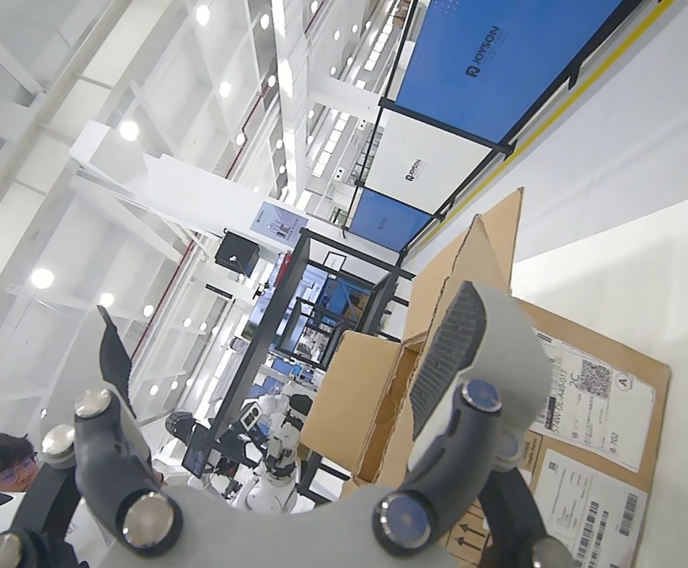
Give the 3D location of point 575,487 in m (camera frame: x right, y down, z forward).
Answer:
(0.194, 0.172, 0.312)

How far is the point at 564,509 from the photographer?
1.001ft

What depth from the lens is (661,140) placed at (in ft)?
4.543

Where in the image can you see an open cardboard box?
(375,379)

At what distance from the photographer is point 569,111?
7.557ft

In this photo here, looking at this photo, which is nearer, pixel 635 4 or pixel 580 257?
pixel 580 257

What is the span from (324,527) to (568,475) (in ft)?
1.118

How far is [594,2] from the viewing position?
184.4 cm

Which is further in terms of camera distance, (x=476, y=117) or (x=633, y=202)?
(x=476, y=117)

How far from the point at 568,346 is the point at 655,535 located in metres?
0.151

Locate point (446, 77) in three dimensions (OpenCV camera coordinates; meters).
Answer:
(0.791, -1.569, 2.656)

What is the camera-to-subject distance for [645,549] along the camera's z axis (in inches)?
10.83

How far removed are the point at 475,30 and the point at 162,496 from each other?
9.460 ft

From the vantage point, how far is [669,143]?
1.334 m

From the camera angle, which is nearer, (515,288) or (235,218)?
(515,288)

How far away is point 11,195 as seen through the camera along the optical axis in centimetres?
321.1

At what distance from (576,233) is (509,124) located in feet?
5.238

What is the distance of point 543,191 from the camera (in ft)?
7.294
